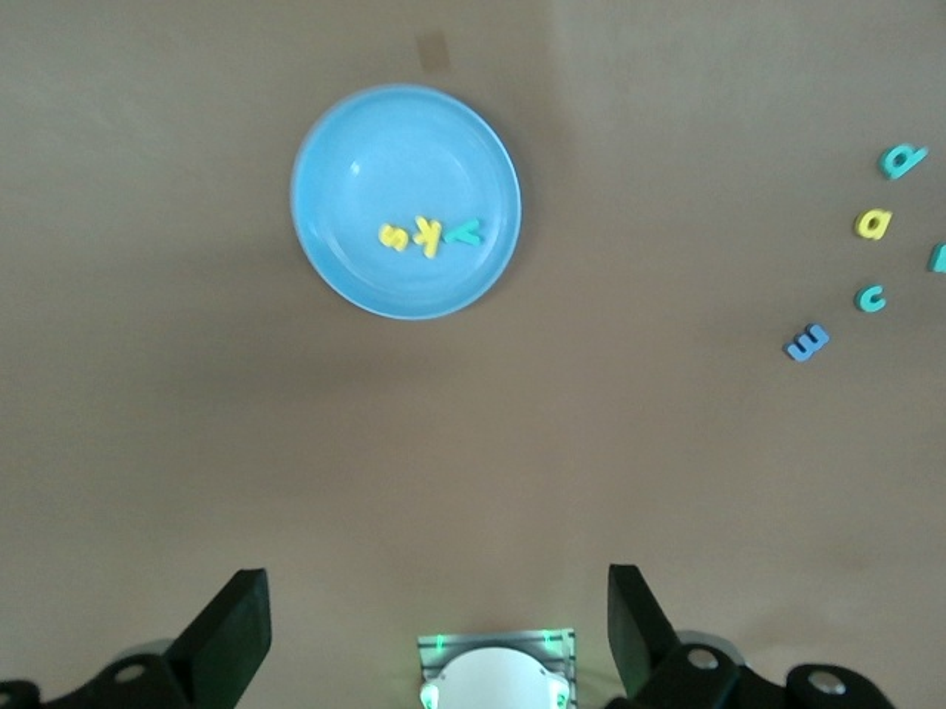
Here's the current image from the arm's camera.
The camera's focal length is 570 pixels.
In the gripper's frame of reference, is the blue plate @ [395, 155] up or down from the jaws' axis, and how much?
up by 21.2 centimeters

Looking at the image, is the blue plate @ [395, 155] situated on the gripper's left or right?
left

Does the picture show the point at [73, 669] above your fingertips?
no

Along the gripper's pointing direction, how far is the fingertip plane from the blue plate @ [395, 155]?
35.8 centimeters

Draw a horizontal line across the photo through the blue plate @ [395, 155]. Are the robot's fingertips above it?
no

